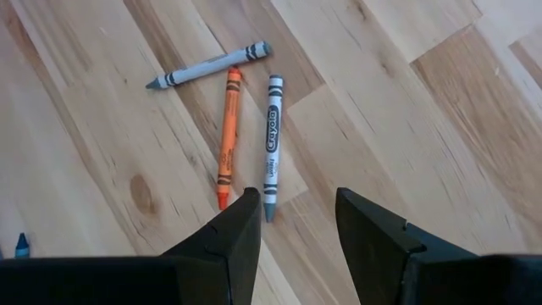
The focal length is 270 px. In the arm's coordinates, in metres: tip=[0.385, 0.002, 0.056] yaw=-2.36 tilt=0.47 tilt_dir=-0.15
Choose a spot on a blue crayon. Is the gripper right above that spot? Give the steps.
Blue crayon: at (23, 246)
Spot straight below the gripper: (322, 183)
Offset right in the picture ≈ -0.252 m
Offset up in the picture ≈ -0.060 m
Picture right, in the arm's axes = (cos(yaw), sin(yaw)) = (cos(-2.36), sin(-2.36)) = (-0.710, -0.704)
Picture up, in the arm's axes = (-sin(yaw), cos(yaw)) = (0.704, -0.710)
Move = offset right × picture right + offset up × picture up = -0.252 × (-0.710, -0.704) + (-0.060) × (0.704, -0.710) = (0.137, 0.220) m
Target = tip + move = (0.385, 0.002) + (0.137, 0.220) = (0.522, 0.222) m
Distance to move = √(0.137² + 0.220²) = 0.259 m
Lined up (within 0.02 m)? 0.259 ≥ 0.02, so no
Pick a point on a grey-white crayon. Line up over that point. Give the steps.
Grey-white crayon: at (257, 51)
Spot straight below the gripper: (322, 183)
Offset right in the picture ≈ -0.039 m
Offset up in the picture ≈ 0.083 m
Picture right, in the arm's axes = (cos(yaw), sin(yaw)) = (cos(-2.36), sin(-2.36)) = (-0.710, -0.704)
Picture up, in the arm's axes = (-sin(yaw), cos(yaw)) = (0.704, -0.710)
Move = offset right × picture right + offset up × picture up = -0.039 × (-0.710, -0.704) + 0.083 × (0.704, -0.710) = (0.086, -0.031) m
Target = tip + move = (0.385, 0.002) + (0.086, -0.031) = (0.471, -0.029) m
Distance to move = √(0.086² + (-0.031)²) = 0.091 m
Lined up already (within 0.02 m)? 0.091 ≥ 0.02, so no
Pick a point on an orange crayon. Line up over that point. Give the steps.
Orange crayon: at (234, 73)
Spot straight below the gripper: (322, 183)
Offset right in the picture ≈ -0.055 m
Offset up in the picture ≈ 0.071 m
Picture right, in the arm's axes = (cos(yaw), sin(yaw)) = (cos(-2.36), sin(-2.36)) = (-0.710, -0.704)
Picture up, in the arm's axes = (-sin(yaw), cos(yaw)) = (0.704, -0.710)
Move = offset right × picture right + offset up × picture up = -0.055 × (-0.710, -0.704) + 0.071 × (0.704, -0.710) = (0.089, -0.012) m
Target = tip + move = (0.385, 0.002) + (0.089, -0.012) = (0.474, -0.010) m
Distance to move = √(0.089² + (-0.012)²) = 0.090 m
Lined up already (within 0.02 m)? 0.090 ≥ 0.02, so no
